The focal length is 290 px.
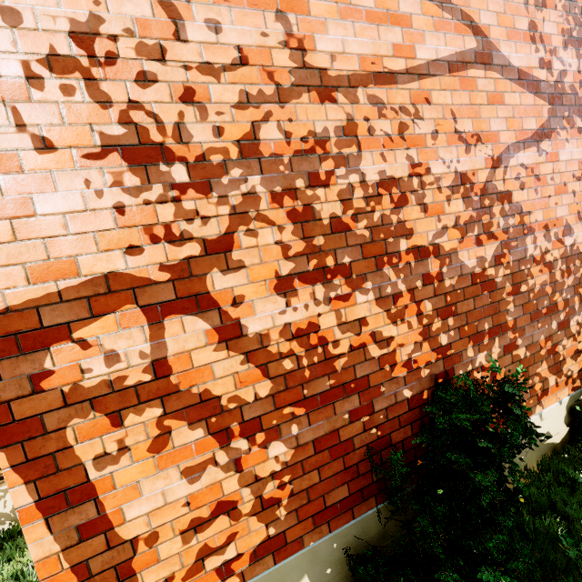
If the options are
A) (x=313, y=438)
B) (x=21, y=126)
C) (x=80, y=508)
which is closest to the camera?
(x=21, y=126)

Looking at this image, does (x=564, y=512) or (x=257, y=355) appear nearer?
(x=257, y=355)

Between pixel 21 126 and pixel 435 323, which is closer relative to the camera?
pixel 21 126

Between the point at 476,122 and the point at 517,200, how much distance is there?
975 mm

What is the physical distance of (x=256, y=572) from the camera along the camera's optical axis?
7.45 ft

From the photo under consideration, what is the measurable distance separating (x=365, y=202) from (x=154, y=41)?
5.94 ft

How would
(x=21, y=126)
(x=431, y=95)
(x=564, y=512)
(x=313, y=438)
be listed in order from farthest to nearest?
(x=564, y=512) > (x=431, y=95) > (x=313, y=438) > (x=21, y=126)

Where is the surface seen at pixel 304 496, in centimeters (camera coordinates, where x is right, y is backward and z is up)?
(11, -239, -168)

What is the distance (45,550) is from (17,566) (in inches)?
118

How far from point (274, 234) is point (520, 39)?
3.47m

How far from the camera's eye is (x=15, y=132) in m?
1.61

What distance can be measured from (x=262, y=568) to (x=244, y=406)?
1336mm

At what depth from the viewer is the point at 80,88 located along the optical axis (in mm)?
1709

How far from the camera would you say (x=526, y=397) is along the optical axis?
3.39 meters

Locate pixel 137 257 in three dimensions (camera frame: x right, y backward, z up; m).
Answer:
(-0.98, -1.86, 0.21)

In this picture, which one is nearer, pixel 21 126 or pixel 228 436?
pixel 21 126

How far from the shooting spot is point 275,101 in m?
2.13

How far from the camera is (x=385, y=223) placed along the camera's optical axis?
2.54m

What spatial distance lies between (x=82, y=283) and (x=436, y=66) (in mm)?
3392

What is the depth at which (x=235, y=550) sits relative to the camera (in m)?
2.20

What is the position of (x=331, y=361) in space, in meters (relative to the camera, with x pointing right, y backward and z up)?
(0.34, -2.42, -0.59)

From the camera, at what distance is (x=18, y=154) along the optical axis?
1.62 m

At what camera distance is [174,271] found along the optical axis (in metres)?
1.94
